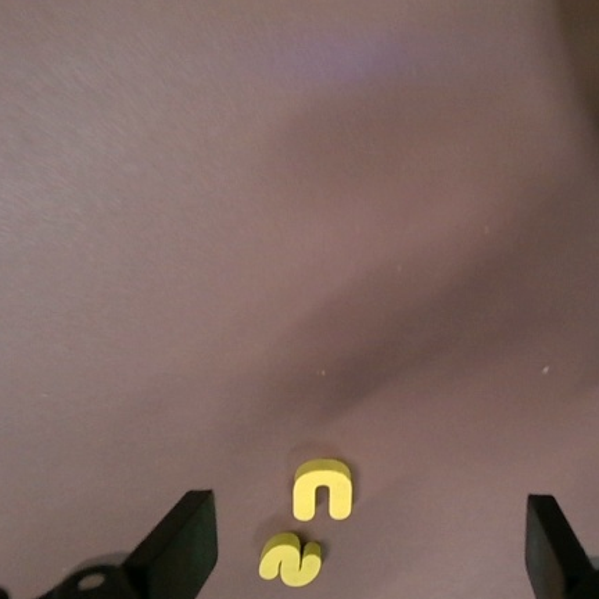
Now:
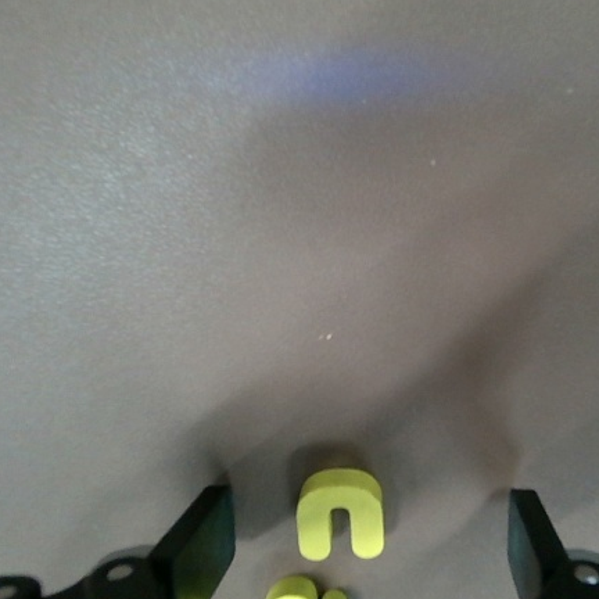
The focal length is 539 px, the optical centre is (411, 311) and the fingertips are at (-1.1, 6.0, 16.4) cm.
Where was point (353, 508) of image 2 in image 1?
[332, 486]
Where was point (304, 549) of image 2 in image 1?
[296, 513]
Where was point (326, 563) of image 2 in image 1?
[310, 523]
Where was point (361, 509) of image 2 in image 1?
[337, 486]
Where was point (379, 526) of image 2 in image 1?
[349, 497]
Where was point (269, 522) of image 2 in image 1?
[266, 495]
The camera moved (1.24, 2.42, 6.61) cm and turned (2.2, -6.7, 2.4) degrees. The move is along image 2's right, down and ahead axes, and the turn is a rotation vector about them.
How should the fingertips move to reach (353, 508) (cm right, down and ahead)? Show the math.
In image 1: (332, 486)
Lens distortion: small
Without the rotation = (332, 486) rotated by (-2.2, 6.7, -2.4) degrees = (403, 509)
Shift in x = 403 - 353 = 50 px
Pixels from centre = 403 - 411 = -8 px
Depth = (focal length * move right - pixels from centre * move ahead) / shift = (539 * 1.24 - (-8) * 6.61) / 50 = (668.36 - (-52.88)) / 50 = 721.24 / 50 = 14.4 cm
Right of the camera = (x - centre x) * depth / focal length = (353 - 411) * 14.4 / 539 = -1.5 cm
Down from the camera = (y - centre y) * depth / focal length = (508 - 311) * 14.4 / 539 = 5.3 cm
Offset = (right, down, depth) - fingertips = (-1.5, 5.3, 14.4) - (-1.1, 6.0, 16.4) = (-0.4, -0.7, -2.0) cm
Would closing now pinch that exact spot? yes
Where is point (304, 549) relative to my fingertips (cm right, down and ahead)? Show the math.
In image 1: (296, 513)
Lens distortion: small
Without the rotation = (296, 513) rotated by (-2.2, 6.7, -2.4) degrees = (368, 537)
Shift in x = 368 - 304 = 64 px
Pixels from centre = 368 - 411 = -43 px
Depth = (focal length * move right - pixels from centre * move ahead) / shift = (539 * 1.24 - (-43) * 6.61) / 64 = (668.36 - (-284.23)) / 64 = 952.59 / 64 = 14.9 cm
Right of the camera = (x - centre x) * depth / focal length = (304 - 411) * 14.9 / 539 = -3.0 cm
Down from the camera = (y - centre y) * depth / focal length = (549 - 311) * 14.9 / 539 = 6.6 cm
Offset = (right, down, depth) - fingertips = (-3.0, 6.6, 14.9) - (-1.1, 6.0, 16.4) = (-1.9, 0.6, -1.5) cm
Would closing now pinch that exact spot? yes
